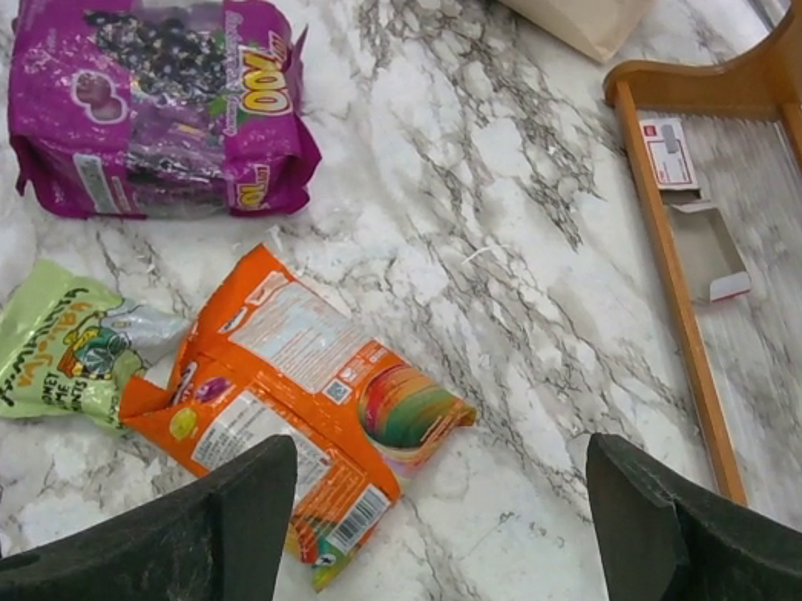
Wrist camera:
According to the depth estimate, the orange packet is 0.31 metres from the camera.
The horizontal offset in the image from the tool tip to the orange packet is 0.09 metres left.
